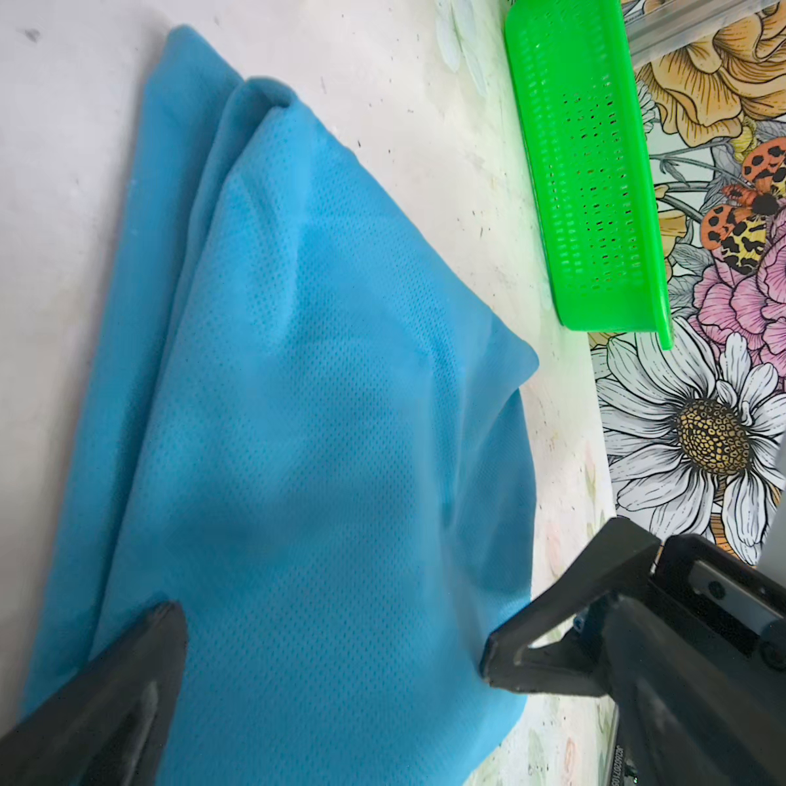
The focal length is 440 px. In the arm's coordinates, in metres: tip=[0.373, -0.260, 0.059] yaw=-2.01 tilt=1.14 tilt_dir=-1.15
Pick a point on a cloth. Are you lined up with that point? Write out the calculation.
Cloth: pixel (293, 336)
Spot straight below the gripper: (249, 610)
Gap right in the picture: about -0.008 m, after correcting for the viewing angle (in raw pixels, the point is right of the landing spot)
Gap up in the picture: about 0.068 m
Picture right, in the arm's axes = (cos(yaw), sin(yaw)) = (cos(-2.01), sin(-2.01)) = (-0.425, -0.905)
Picture up, in the arm's axes = (-sin(yaw), cos(yaw)) = (0.905, -0.425)
Move = gap right * picture right + gap up * picture up = -0.008 * (-0.425, -0.905) + 0.068 * (0.905, -0.425) = (0.065, -0.022) m
Goal = tip + move = (0.373, -0.260) + (0.065, -0.022) = (0.438, -0.282) m
Distance to move = sqrt(0.065^2 + (-0.022)^2) = 0.069 m
Lined up (within 0.02 m)? 0.069 >= 0.02, so no
